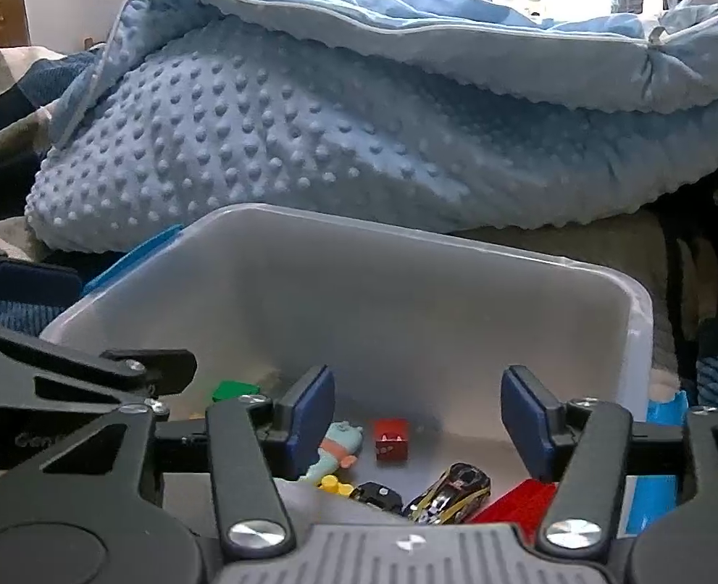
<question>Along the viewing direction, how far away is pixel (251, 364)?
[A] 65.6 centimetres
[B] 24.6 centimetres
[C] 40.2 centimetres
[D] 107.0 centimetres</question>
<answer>[C]</answer>
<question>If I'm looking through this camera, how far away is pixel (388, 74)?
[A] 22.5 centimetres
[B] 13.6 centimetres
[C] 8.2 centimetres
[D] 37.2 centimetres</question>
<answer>[D]</answer>
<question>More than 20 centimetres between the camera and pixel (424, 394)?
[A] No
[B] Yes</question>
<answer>[B]</answer>
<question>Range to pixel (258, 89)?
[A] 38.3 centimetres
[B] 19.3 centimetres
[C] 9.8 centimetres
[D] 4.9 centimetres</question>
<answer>[A]</answer>
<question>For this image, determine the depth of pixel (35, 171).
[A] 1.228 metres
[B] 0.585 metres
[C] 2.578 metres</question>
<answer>[B]</answer>
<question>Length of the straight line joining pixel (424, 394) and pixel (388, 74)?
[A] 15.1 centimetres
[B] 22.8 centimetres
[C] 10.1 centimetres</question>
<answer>[B]</answer>
